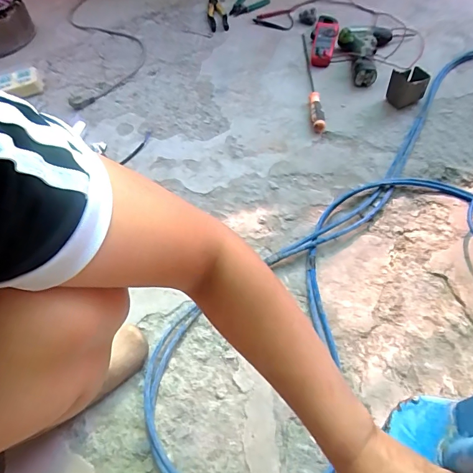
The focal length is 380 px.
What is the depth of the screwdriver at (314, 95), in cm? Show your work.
Edge pixels: (301, 35), (321, 134)
True size across the line of sight ≈ 24.5 cm
Size in the image = √((321 - 301)² + (134 - 35)²) = 101 px
Depth = focal length × true size / size in the image = 380 × 24.5 / 101 = 92.2 cm
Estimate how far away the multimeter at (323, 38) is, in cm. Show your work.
Edge pixels: (330, 16), (315, 66)
True size across the line of sight ≈ 13.8 cm
Size in the image = √((330 - 315)² + (66 - 16)²) = 52 px
Depth = focal length × true size / size in the image = 380 × 13.8 / 52 = 100.8 cm
